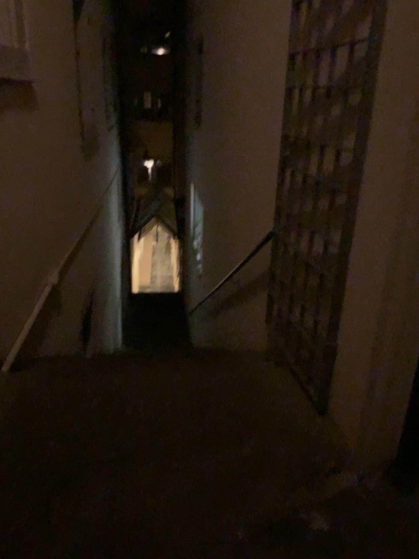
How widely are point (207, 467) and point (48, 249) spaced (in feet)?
8.63

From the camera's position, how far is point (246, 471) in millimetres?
1808

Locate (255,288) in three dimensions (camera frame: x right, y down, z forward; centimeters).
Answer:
(40, 13, 394)

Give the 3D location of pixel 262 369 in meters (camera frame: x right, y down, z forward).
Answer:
(0.29, 0.52, 2.51)

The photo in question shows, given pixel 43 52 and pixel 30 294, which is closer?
pixel 30 294

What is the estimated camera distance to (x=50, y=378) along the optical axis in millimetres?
2354

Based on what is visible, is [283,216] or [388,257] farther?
[283,216]

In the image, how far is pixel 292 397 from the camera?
89.1 inches

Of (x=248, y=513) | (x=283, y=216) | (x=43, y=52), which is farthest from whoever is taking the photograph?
(x=43, y=52)

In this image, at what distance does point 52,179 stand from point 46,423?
2517mm

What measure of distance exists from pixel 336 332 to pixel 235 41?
121 inches

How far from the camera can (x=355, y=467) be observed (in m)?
1.80

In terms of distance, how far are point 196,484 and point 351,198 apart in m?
1.23

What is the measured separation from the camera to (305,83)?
2199 millimetres

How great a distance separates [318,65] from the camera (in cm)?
205

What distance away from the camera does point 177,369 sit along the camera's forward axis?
97.1 inches

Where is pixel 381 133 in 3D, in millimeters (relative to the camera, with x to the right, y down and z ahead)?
(567, -458, 1518)

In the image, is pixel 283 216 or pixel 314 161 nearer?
pixel 314 161

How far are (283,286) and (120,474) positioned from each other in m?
1.27

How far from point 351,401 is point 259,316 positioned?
2.18 meters

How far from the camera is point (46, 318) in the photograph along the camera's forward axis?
3863mm

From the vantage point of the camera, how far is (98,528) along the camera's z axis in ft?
5.10

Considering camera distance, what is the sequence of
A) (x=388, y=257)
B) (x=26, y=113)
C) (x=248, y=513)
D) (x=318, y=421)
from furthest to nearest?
(x=26, y=113) > (x=318, y=421) > (x=248, y=513) > (x=388, y=257)
